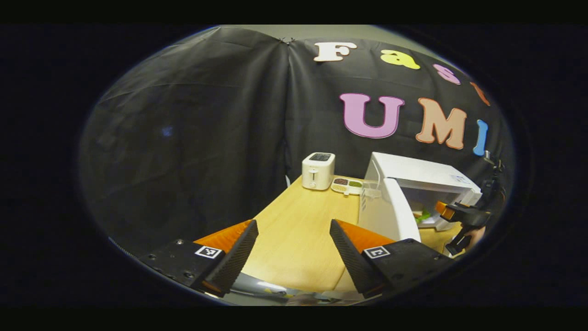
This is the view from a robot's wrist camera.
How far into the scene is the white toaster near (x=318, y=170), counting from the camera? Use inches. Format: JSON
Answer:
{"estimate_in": 24}
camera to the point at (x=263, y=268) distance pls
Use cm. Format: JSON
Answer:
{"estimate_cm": 26}
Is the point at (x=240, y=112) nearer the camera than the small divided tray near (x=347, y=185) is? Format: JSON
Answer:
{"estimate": true}
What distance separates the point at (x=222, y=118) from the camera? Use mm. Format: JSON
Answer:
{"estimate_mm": 497}
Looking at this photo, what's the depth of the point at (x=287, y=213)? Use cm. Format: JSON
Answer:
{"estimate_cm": 48}
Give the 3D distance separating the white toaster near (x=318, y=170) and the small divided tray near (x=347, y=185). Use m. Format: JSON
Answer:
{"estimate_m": 0.20}
